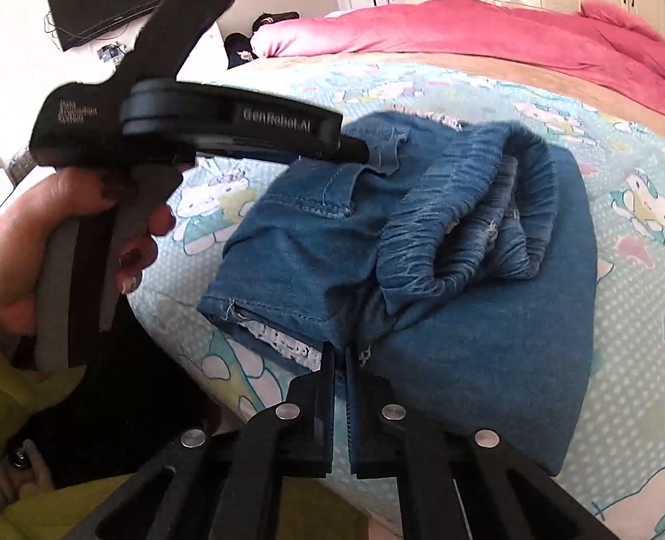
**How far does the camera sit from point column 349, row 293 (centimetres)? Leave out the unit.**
12.7

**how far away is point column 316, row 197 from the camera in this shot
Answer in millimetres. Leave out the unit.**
145

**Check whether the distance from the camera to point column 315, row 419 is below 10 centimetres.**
yes

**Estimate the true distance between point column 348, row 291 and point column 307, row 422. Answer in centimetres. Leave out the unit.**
6.2

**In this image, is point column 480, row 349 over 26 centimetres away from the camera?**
no

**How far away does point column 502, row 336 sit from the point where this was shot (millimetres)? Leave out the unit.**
114

